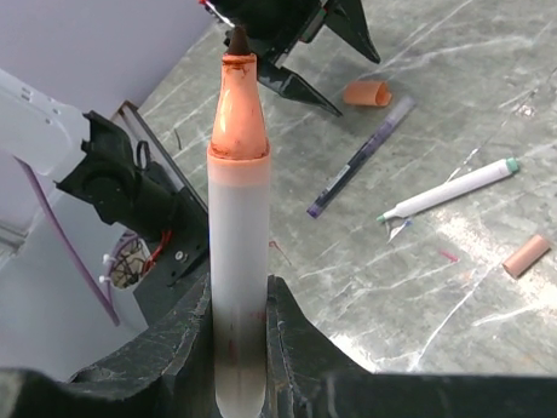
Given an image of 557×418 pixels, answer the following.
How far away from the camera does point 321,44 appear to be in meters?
0.567

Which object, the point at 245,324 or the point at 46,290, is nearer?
the point at 245,324

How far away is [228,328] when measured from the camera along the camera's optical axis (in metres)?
0.116

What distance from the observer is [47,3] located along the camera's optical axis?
652 mm

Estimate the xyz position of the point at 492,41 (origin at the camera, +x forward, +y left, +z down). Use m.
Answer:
(0.431, -0.188, -0.147)

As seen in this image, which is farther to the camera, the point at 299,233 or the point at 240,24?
the point at 299,233

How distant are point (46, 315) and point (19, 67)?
0.358 meters

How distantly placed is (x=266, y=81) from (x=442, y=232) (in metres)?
0.200

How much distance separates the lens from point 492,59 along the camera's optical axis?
0.422 metres

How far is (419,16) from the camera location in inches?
19.55

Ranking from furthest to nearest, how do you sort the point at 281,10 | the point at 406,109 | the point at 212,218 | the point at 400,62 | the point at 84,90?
1. the point at 84,90
2. the point at 400,62
3. the point at 406,109
4. the point at 281,10
5. the point at 212,218

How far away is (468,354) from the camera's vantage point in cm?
32.4

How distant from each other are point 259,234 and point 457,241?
292 millimetres

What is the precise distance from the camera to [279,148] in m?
0.526

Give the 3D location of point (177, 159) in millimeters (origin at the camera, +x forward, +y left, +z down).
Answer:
(630, 134, -65)

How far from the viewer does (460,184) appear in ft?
1.229

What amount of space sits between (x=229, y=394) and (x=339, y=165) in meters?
0.361

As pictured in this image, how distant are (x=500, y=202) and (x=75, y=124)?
1.245ft

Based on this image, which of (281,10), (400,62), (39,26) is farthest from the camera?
(39,26)

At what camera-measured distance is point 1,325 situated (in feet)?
2.279

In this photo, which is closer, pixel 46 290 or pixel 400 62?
pixel 400 62

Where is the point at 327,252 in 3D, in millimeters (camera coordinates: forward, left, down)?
(427, -44, 39)

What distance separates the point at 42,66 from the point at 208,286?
69.1 cm
